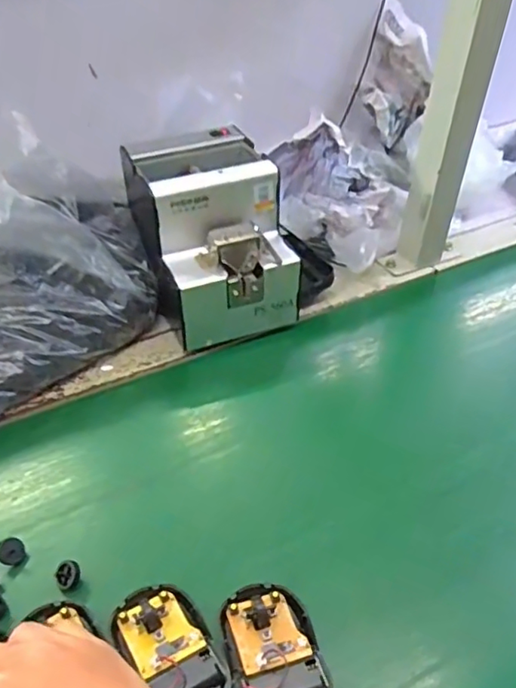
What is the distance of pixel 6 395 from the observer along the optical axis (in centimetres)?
51.4

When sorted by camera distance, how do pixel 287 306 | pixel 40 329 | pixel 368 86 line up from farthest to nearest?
pixel 368 86 > pixel 287 306 > pixel 40 329

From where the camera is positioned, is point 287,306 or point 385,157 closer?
point 287,306

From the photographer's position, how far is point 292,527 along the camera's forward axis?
509mm

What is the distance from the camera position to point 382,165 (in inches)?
33.00

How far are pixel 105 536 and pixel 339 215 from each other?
1.553 feet

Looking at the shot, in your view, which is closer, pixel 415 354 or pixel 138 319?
pixel 138 319

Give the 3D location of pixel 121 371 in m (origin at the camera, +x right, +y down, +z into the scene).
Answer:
(-0.135, 0.028, 0.567)

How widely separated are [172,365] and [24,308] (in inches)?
5.81

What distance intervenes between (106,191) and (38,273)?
0.144 m

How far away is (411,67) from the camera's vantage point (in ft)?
2.727

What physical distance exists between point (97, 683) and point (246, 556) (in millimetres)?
231

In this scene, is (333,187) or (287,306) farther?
(333,187)

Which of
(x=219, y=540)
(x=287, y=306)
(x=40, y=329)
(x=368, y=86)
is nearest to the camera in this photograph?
(x=219, y=540)

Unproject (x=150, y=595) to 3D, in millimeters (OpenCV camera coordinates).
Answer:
(-74, 173, 381)

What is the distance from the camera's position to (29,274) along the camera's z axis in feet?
1.697

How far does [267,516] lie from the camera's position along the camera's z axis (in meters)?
0.510

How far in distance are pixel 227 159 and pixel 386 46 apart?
333 mm

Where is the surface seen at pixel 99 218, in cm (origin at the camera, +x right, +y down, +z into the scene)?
(-16.9, -13.1, 63.2)

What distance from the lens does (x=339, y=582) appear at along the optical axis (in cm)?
49.5

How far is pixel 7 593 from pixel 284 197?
1.810 ft

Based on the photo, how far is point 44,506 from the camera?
1.476 ft

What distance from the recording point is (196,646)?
357mm
